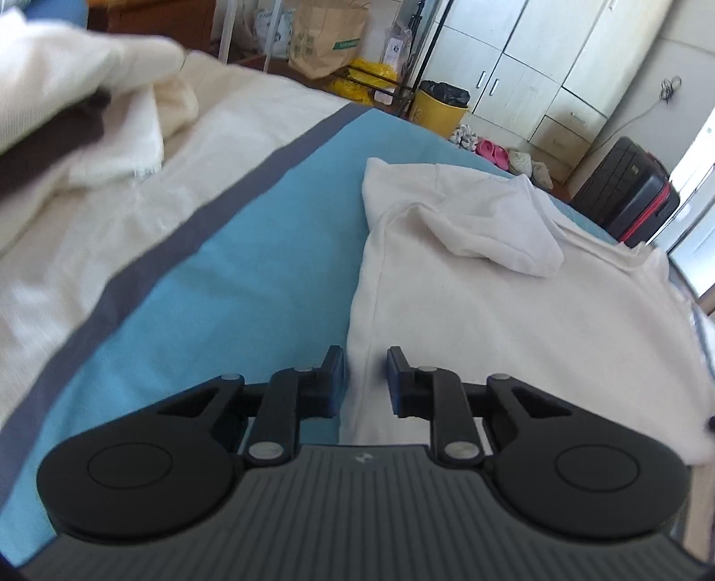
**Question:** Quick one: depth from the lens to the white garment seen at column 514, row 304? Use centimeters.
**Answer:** 22.4

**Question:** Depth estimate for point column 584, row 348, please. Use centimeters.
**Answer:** 21.6

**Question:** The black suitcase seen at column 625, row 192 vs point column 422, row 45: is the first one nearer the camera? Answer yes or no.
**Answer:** yes

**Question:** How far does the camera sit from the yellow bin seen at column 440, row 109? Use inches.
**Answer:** 47.5

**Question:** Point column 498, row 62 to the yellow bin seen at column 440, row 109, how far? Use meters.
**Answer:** 0.510

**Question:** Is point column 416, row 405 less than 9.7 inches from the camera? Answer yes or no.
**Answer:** yes

